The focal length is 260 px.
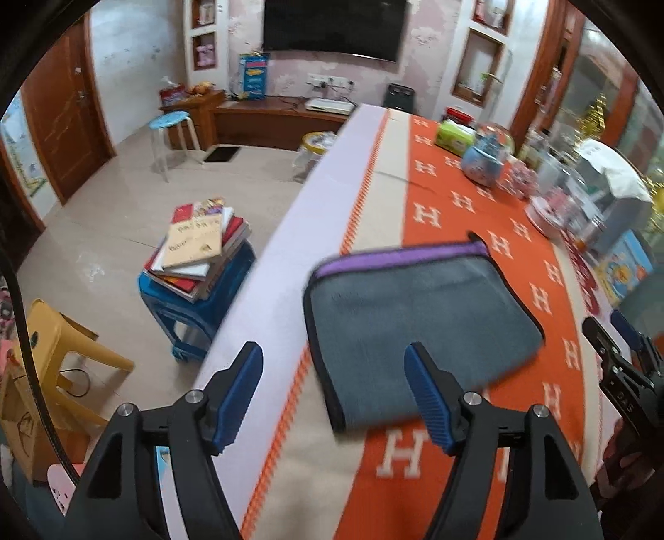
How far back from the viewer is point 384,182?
0.431 meters

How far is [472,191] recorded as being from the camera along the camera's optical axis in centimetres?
46.7

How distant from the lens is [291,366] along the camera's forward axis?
0.238 m

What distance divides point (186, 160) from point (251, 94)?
80.5 cm

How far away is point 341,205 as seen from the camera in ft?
1.243

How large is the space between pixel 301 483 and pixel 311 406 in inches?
3.02

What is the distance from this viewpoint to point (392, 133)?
0.580 meters

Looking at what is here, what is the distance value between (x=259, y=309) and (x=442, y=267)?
235 mm

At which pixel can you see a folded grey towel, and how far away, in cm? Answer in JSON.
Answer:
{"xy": [411, 328], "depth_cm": 26.0}

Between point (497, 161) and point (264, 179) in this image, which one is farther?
point (264, 179)

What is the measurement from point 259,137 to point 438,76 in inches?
60.43

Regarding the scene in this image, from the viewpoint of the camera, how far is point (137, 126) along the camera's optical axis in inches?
82.32

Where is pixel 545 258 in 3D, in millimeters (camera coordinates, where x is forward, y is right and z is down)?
(382, 439, -47)

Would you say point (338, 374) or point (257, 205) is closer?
point (338, 374)

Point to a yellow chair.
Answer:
(54, 357)

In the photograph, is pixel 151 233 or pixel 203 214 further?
pixel 151 233

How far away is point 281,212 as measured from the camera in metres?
1.439

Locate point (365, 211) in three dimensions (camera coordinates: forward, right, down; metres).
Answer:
(0.377, 0.053, -0.106)

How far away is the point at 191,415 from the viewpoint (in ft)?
0.203

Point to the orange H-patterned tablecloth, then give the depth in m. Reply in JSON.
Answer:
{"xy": [519, 291], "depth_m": 0.323}
